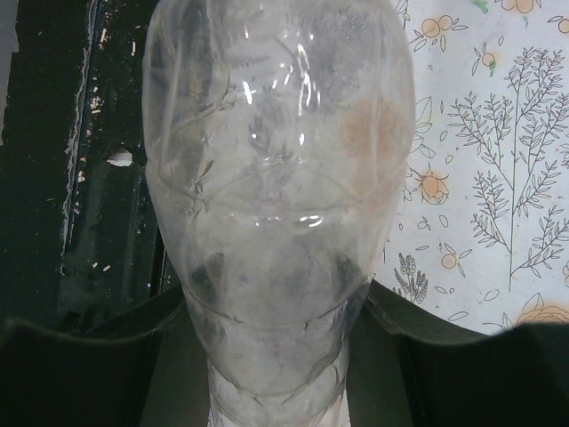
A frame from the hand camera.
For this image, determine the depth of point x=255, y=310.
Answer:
0.067 m.
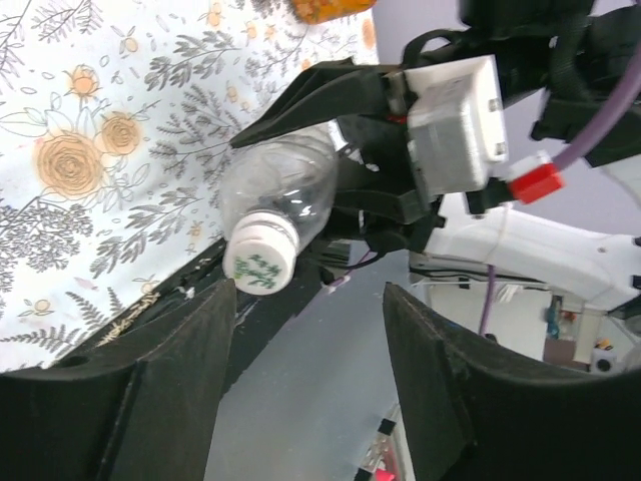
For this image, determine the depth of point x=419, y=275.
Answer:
0.810 m.
